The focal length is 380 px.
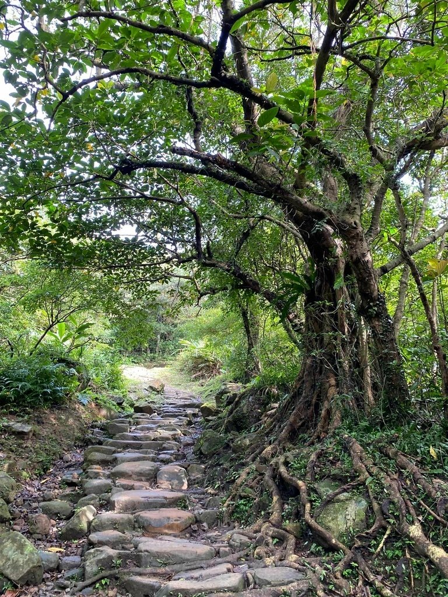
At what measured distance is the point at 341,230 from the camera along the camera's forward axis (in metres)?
4.35

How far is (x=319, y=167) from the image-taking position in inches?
165

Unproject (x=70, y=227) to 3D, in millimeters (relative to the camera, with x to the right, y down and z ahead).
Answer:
(-2374, -1095, 5836)

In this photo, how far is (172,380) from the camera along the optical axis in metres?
16.6

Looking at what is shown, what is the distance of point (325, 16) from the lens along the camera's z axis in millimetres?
4090

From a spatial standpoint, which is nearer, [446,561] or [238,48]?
[446,561]

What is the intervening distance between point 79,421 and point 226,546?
4940mm

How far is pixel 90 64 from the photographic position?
11.5 feet

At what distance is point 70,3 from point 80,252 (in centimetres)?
330

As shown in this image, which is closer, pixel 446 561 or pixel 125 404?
pixel 446 561

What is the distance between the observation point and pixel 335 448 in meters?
3.95

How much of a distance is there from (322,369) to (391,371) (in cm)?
99

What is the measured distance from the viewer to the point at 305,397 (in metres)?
5.02

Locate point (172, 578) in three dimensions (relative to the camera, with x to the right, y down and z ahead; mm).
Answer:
(-416, 2277, 3076)

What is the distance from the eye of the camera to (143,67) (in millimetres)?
4035

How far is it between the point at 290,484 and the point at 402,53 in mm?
4987

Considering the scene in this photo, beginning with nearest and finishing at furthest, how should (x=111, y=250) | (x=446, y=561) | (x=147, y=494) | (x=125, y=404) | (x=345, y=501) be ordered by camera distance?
(x=446, y=561) < (x=345, y=501) < (x=147, y=494) < (x=111, y=250) < (x=125, y=404)

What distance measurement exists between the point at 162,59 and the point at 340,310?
11.9 ft

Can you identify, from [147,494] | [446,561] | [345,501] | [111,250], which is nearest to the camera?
[446,561]

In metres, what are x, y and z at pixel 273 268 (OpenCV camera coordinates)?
(0.90, -0.54, 6.83)

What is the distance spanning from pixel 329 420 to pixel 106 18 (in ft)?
15.2

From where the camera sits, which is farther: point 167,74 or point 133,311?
point 133,311

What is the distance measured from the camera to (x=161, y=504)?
4.58m
